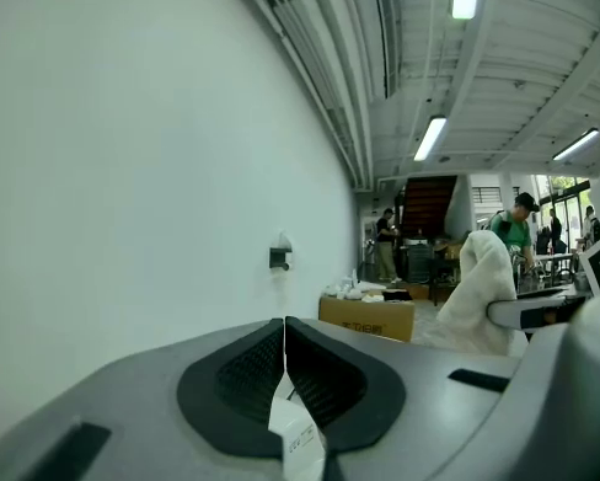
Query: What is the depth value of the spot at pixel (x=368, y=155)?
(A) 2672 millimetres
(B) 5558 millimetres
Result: (A) 2672 millimetres
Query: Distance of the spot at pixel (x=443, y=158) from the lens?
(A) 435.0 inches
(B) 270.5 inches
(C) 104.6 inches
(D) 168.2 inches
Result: (C) 104.6 inches
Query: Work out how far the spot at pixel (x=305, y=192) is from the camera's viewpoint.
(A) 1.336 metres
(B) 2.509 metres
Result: (A) 1.336 metres
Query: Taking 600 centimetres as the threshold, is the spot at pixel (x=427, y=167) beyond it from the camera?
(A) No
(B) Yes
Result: (A) No
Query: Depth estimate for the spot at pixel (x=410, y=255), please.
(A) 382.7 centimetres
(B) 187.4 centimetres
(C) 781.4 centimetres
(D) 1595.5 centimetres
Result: (A) 382.7 centimetres
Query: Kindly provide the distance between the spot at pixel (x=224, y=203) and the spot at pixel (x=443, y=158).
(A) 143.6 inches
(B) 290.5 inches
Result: (A) 143.6 inches
